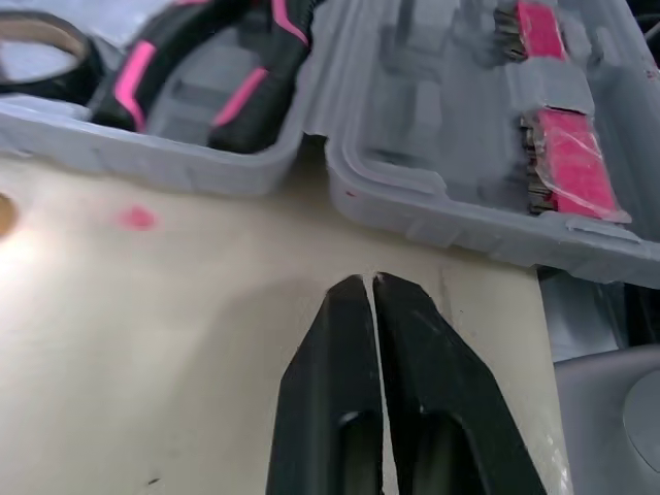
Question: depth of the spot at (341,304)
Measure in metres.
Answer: 0.080 m.

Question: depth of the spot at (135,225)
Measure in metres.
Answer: 0.112 m.

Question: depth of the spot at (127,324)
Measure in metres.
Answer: 0.099 m.

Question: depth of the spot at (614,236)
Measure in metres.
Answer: 0.108 m.

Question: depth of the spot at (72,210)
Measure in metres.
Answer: 0.112 m.

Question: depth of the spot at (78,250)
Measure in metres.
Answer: 0.107 m.

